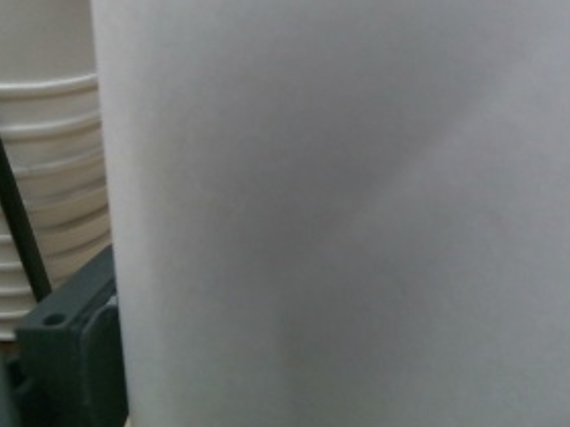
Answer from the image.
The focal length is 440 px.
Input: How much distance separates the camera from the point at <48, 260>? Tell me briefly.
Output: Close to 17.5 centimetres.
Input: How far back from the point at <105, 297> is the point at <35, 152> along the optical axis? Tell me briefly.
Output: Around 7.8 centimetres, I think.
Input: For the point at <54, 99> and the point at <86, 244>, which is farther from the camera? Answer in a sentence.
Output: The more distant is the point at <86, 244>.
Input: Taking depth into account, what's the distance between the point at <35, 152> and the point at <48, 260>? Tell me briefly.
Output: About 4.7 centimetres apart.
Input: Please tell me the depth of the point at <1, 248> as seen from the camera. Tell me briefly.
Output: Roughly 16.5 centimetres.
Input: From this vantage point, how far off is the point at <15, 107>? Answer in a sentence.
Output: I'd say 13.9 centimetres.
